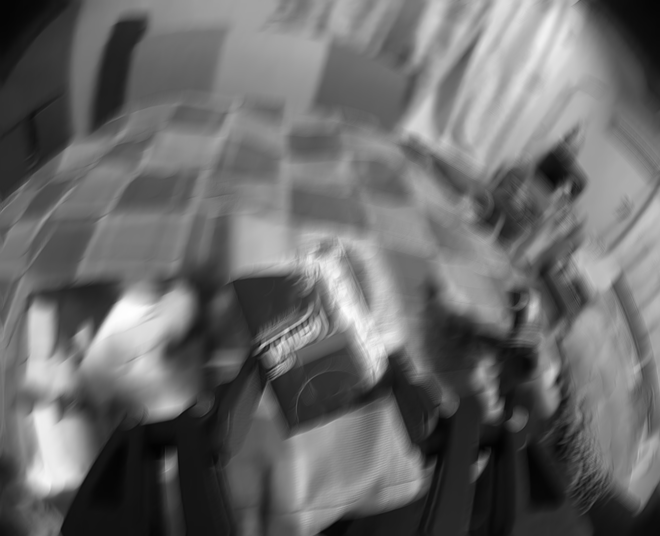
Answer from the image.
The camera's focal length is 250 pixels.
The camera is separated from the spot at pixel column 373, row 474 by 218 mm.
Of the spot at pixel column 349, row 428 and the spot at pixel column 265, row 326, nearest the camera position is the spot at pixel column 265, row 326.
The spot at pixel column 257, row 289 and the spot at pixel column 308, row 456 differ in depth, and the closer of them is the spot at pixel column 257, row 289.
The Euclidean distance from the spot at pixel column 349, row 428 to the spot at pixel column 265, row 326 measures 217 mm.
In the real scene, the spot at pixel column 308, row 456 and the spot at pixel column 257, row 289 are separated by 210 mm, point to point.
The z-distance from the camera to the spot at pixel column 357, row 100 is 792 mm.
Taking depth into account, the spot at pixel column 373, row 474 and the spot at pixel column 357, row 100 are 1103 mm apart.
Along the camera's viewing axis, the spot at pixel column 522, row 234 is 1597 mm out.
